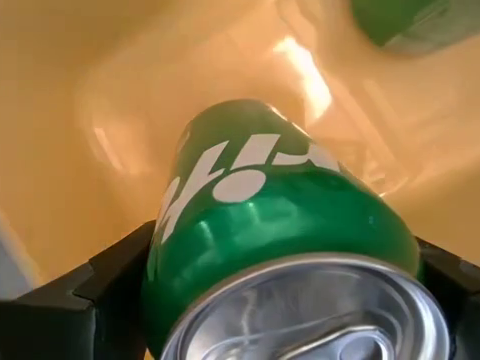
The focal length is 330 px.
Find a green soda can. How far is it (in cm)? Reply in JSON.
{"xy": [283, 261], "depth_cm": 6.6}
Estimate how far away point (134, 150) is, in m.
0.186
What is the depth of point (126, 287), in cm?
7.5
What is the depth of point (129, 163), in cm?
18.7
